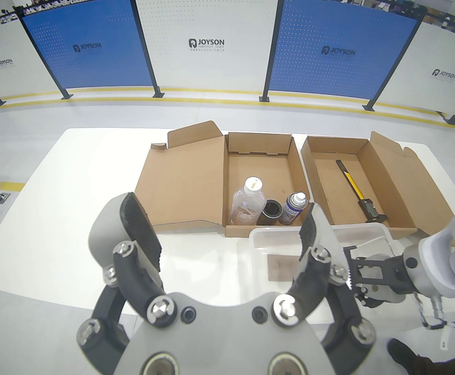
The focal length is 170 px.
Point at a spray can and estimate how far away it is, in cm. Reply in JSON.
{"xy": [296, 202], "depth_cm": 36.9}
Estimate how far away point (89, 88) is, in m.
2.38
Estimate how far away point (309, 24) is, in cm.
160.9
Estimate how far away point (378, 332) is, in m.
0.31
